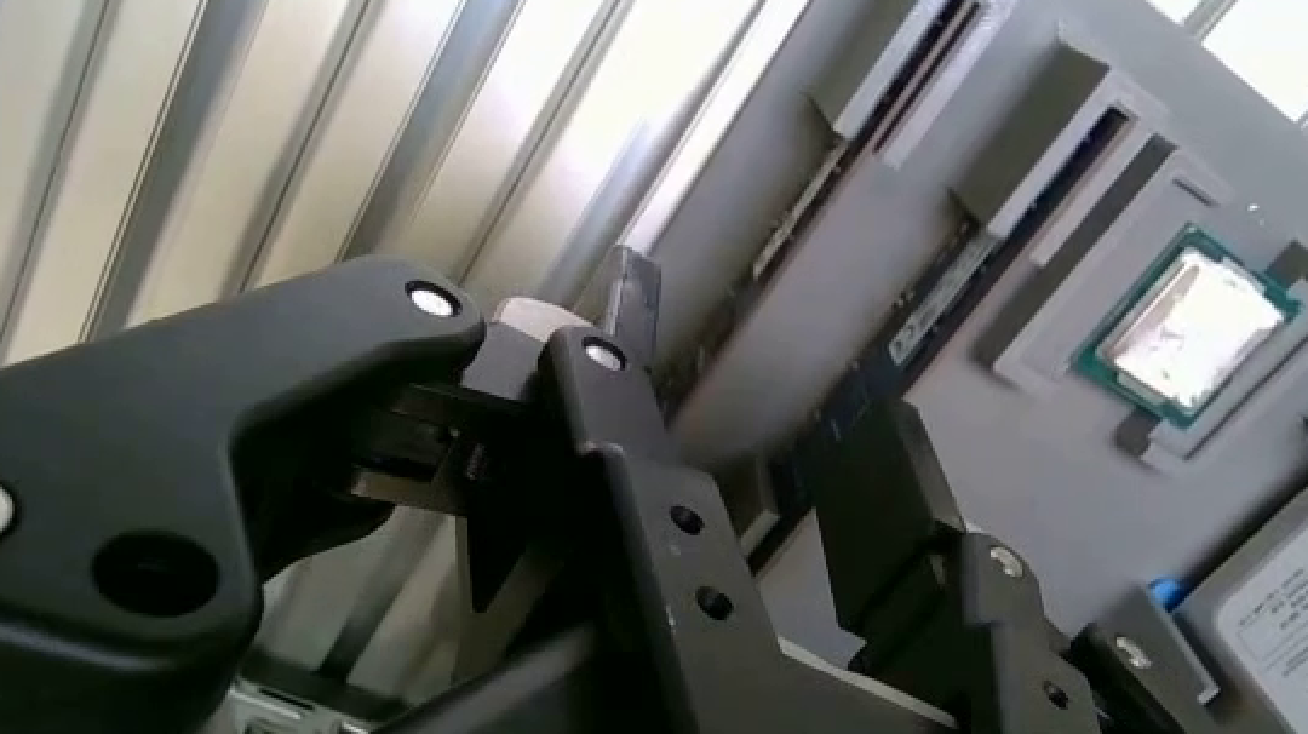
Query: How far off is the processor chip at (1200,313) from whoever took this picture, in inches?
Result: About 8.0 in.
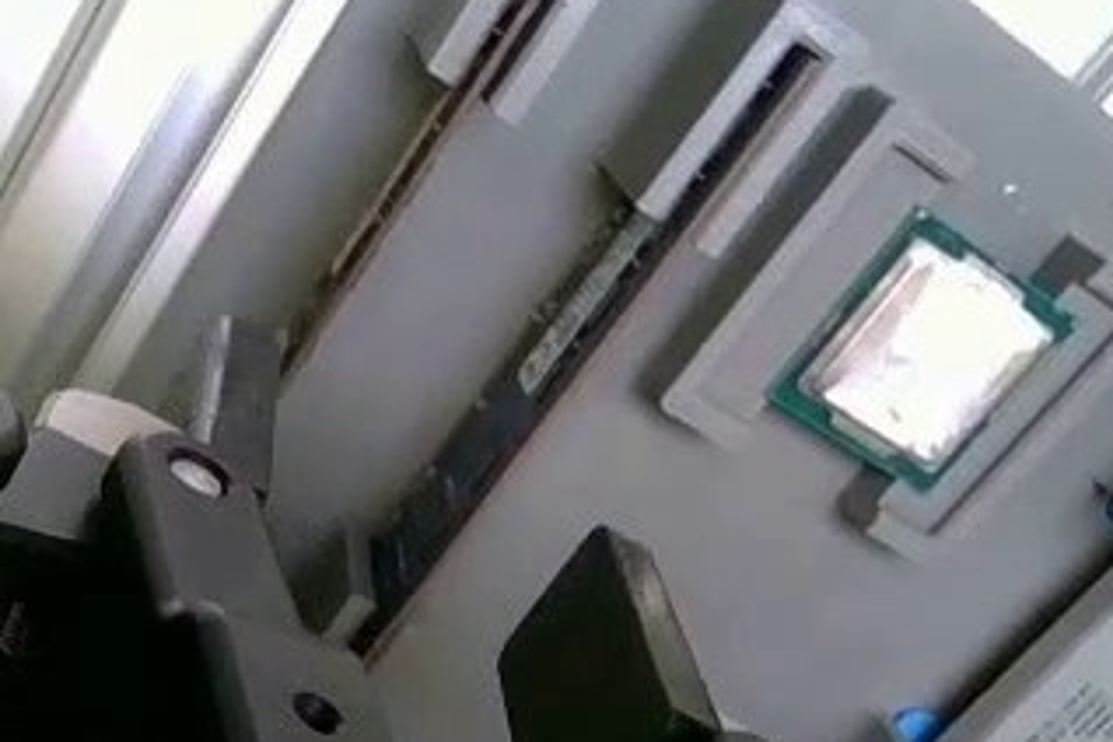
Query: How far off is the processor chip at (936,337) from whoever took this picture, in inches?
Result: About 8.7 in.
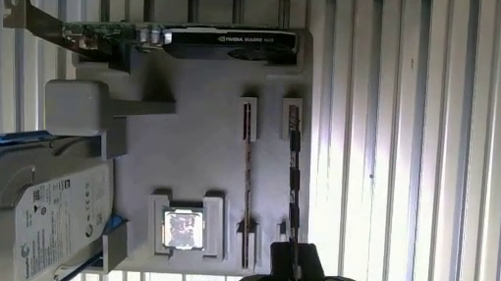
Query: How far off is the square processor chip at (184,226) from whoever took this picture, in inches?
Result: About 12.9 in.
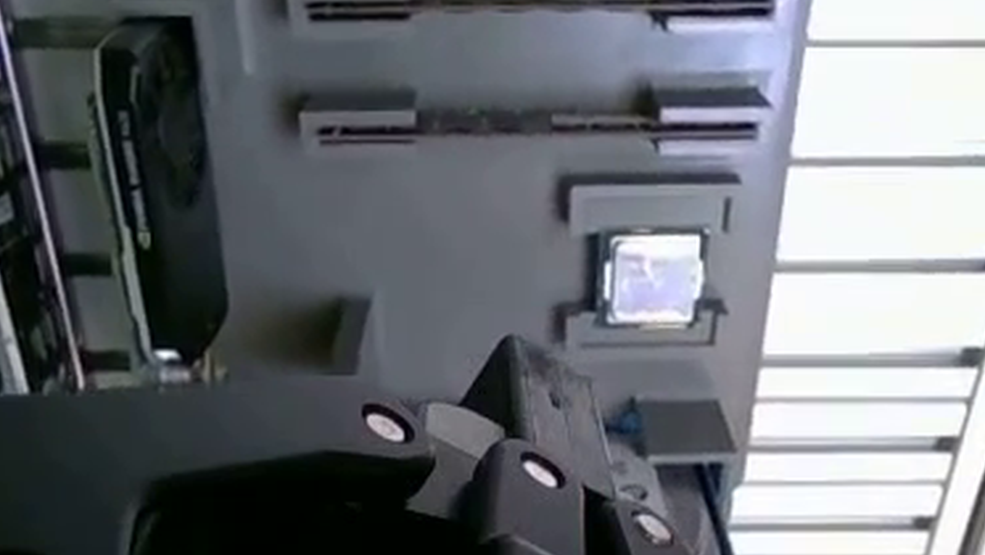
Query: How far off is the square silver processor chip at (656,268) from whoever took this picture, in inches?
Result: About 14.0 in.
